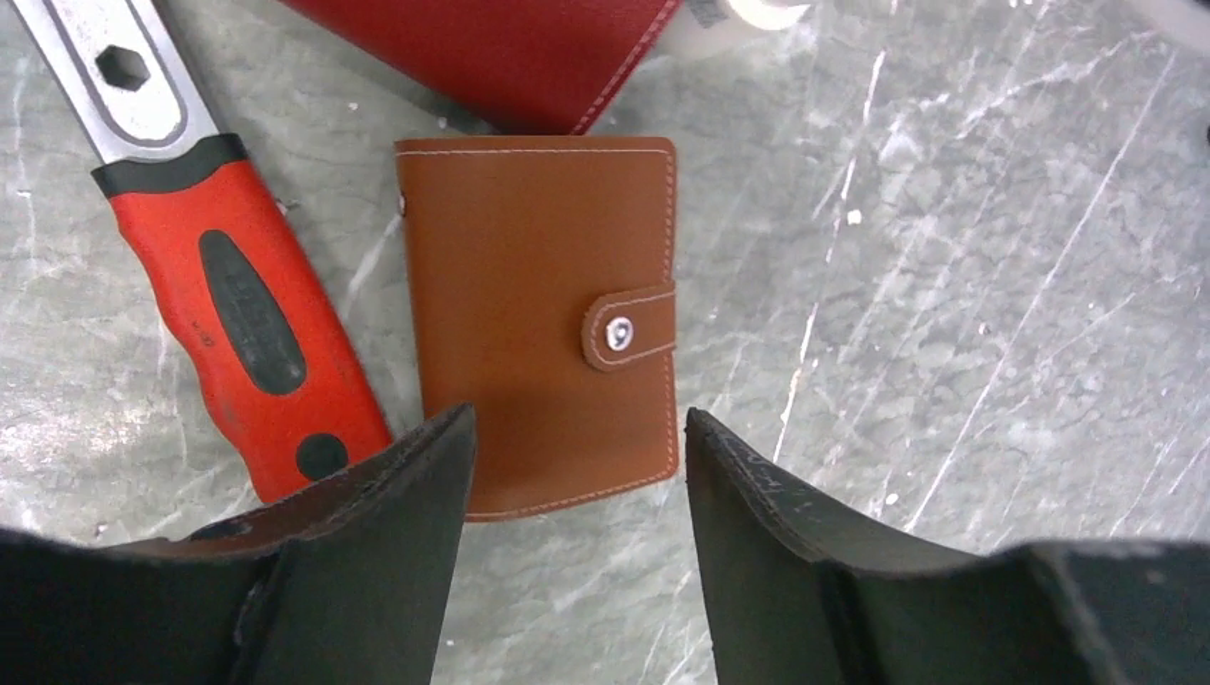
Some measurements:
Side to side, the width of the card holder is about 7.4 cm.
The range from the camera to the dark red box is 13.8 cm.
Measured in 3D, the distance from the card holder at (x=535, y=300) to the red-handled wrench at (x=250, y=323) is 6.8 cm.
